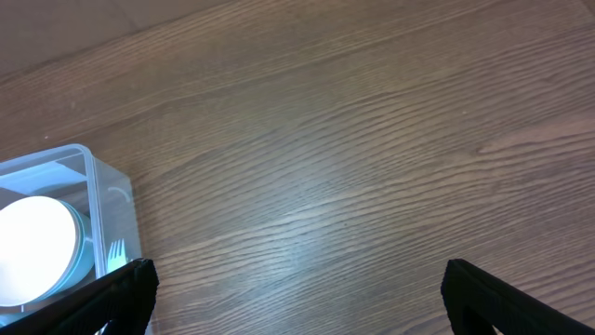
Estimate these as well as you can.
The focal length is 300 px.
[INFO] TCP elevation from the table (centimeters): 29.1
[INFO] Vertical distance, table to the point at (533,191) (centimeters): 0.0
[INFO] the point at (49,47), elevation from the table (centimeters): 2.5
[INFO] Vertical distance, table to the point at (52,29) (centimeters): 5.4
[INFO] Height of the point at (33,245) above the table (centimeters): 6.5
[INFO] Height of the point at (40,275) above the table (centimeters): 6.4
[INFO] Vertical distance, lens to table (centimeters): 39.2
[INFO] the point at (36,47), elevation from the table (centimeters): 3.2
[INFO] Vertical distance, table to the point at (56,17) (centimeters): 6.9
